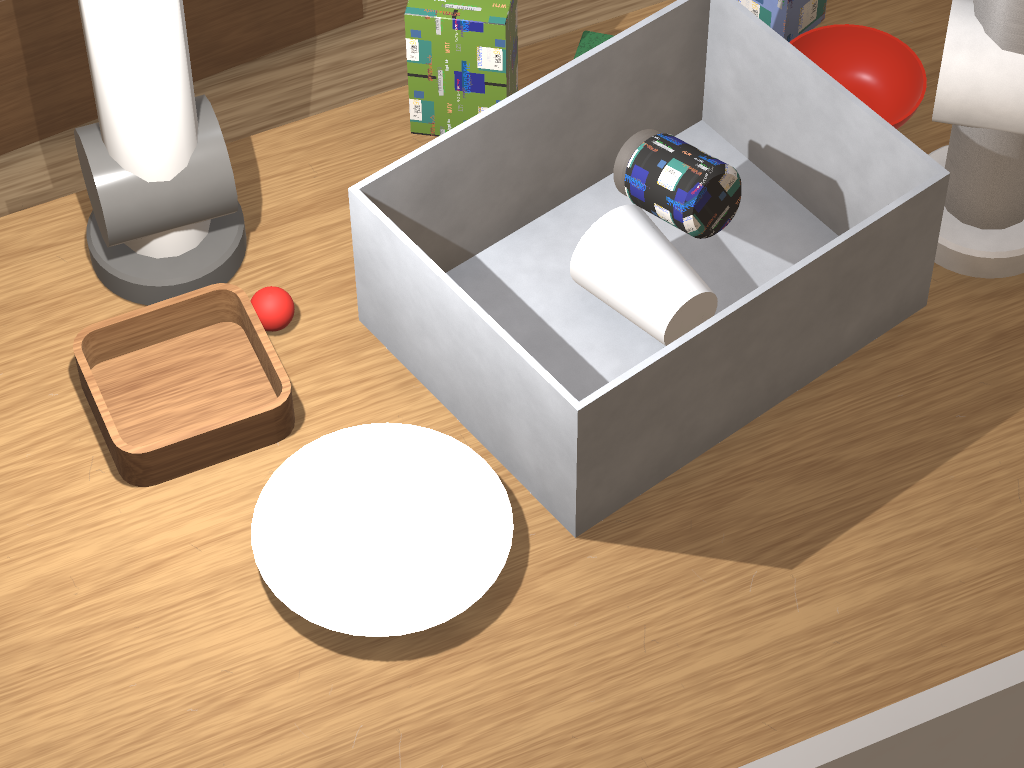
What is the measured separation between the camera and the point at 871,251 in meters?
2.164

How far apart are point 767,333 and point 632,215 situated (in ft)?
0.620

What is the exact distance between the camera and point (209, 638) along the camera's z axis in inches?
82.20

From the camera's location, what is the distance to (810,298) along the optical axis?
2147mm

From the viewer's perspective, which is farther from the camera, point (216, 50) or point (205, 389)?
point (216, 50)

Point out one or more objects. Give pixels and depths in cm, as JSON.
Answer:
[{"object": "tray", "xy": [184, 384], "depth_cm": 224.6}, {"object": "jar", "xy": [678, 183], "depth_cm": 220.4}]

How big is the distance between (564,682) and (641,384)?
24.3 centimetres

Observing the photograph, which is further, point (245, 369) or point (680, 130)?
point (680, 130)

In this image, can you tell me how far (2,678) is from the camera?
2066mm

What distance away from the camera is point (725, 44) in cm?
233.8

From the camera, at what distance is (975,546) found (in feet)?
7.014

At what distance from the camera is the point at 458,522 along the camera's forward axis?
7.056 ft

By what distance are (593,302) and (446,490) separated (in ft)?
0.798

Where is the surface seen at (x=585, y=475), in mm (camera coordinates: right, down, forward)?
(59, 73, 2089)

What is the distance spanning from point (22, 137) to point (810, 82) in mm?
1396

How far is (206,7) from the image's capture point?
3287 millimetres

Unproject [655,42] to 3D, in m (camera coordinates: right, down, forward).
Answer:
(0.127, -0.302, 2.307)

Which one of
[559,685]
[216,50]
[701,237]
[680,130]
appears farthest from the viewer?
[216,50]
